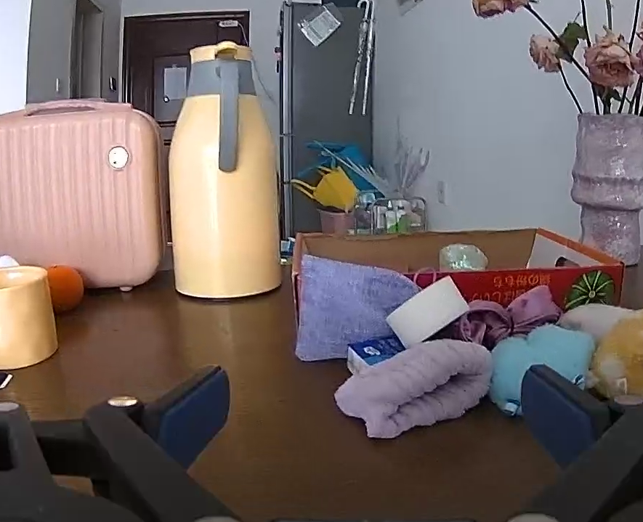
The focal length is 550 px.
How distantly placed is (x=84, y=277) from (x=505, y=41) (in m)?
1.417

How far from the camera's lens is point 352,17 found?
3117 mm

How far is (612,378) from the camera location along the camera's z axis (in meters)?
0.340

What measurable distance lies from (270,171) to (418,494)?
47.7cm

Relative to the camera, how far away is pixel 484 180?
1758mm

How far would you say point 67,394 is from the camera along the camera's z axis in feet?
1.316

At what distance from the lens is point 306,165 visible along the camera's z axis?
3304 millimetres

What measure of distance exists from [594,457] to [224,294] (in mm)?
608

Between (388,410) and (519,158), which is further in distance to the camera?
(519,158)

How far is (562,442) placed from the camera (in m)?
0.110

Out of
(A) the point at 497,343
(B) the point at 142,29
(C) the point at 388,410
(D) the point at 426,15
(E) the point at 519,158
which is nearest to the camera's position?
(C) the point at 388,410

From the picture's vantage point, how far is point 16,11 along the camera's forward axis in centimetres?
237.2

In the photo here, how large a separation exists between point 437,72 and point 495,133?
63.3 centimetres

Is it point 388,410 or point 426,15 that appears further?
point 426,15

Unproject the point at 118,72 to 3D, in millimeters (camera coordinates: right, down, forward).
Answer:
(-1872, -1677, 4487)

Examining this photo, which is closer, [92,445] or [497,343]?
[92,445]

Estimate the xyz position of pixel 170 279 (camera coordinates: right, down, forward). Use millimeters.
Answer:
(-215, 28, 752)

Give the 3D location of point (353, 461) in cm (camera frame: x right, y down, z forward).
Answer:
(1.8, 12.3, 31.8)

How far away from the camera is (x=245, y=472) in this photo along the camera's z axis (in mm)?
307

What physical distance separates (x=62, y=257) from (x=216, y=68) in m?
0.312

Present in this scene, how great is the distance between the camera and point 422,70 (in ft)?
7.609

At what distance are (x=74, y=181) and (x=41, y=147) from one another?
0.207 feet

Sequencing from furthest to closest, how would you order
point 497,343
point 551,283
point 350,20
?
1. point 350,20
2. point 551,283
3. point 497,343
